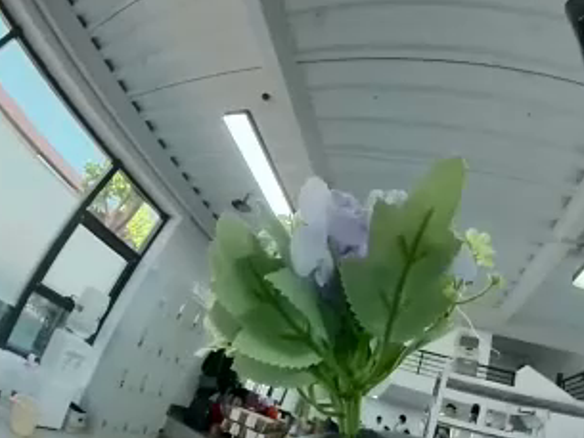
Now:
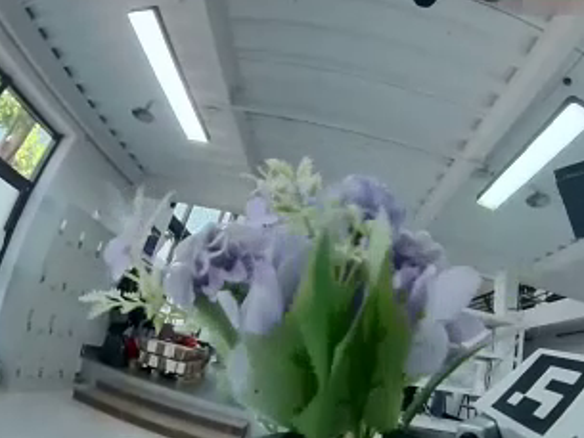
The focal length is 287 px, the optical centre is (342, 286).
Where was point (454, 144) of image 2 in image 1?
[545, 224]
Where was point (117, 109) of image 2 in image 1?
[219, 198]
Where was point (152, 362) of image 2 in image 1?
[233, 430]
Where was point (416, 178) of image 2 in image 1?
[506, 260]
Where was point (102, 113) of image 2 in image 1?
[205, 199]
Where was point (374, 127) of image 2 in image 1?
[460, 212]
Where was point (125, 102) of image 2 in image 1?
[225, 193]
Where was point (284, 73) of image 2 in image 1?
[370, 167]
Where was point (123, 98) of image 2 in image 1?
[224, 189]
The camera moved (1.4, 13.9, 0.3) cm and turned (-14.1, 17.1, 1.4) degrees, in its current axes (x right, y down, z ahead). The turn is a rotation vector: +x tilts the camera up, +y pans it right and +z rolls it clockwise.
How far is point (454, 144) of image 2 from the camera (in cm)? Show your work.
In image 1: (545, 224)
Lens distortion: too large to triangulate
Estimated depth ~ 209.7 cm
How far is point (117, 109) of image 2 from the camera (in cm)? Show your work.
In image 1: (219, 198)
Lens distortion: too large to triangulate
Estimated depth ~ 222.3 cm
